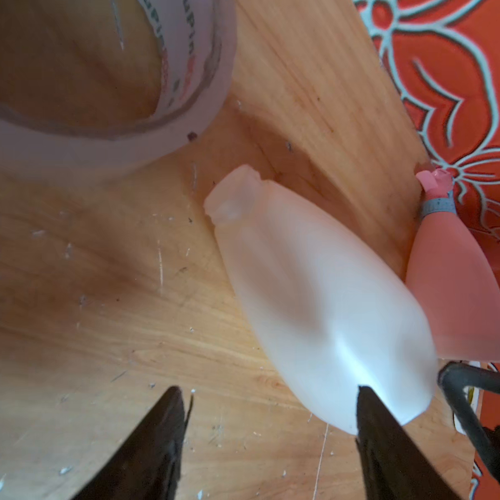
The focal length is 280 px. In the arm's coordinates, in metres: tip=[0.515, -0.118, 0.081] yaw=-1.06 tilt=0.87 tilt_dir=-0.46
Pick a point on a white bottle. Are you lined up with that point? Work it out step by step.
White bottle: at (336, 318)
Spot straight below the gripper: (189, 349)
Error right in the image ≈ 0.036 m
Error up in the image ≈ 0.020 m
Image right, in the arm's axes = (cos(yaw), sin(yaw)) = (cos(-1.06), sin(-1.06)) = (0.489, -0.872)
Image up, in the arm's axes = (-sin(yaw), cos(yaw)) = (0.872, 0.489)
Move = error right · image right + error up · image up = 0.036 · (0.489, -0.872) + 0.020 · (0.872, 0.489) = (0.035, -0.022) m
Goal = tip + move = (0.515, -0.118) + (0.035, -0.022) = (0.550, -0.140) m
Length of the move = √(0.035² + (-0.022)²) = 0.041 m
Lined up (within 0.02 m)? 0.041 ≥ 0.02, so no
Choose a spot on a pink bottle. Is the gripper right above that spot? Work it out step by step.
Pink bottle: at (453, 285)
Spot straight below the gripper: (189, 349)
Error right in the image ≈ 0.216 m
Error up in the image ≈ 0.011 m
Image right, in the arm's axes = (cos(yaw), sin(yaw)) = (cos(-1.06), sin(-1.06)) = (0.489, -0.872)
Image up, in the arm's axes = (-sin(yaw), cos(yaw)) = (0.872, 0.489)
Move = error right · image right + error up · image up = 0.216 · (0.489, -0.872) + 0.011 · (0.872, 0.489) = (0.115, -0.183) m
Goal = tip + move = (0.515, -0.118) + (0.115, -0.183) = (0.630, -0.301) m
Length of the move = √(0.115² + (-0.183)²) = 0.216 m
Lined up (within 0.02 m)? 0.216 ≥ 0.02, so no
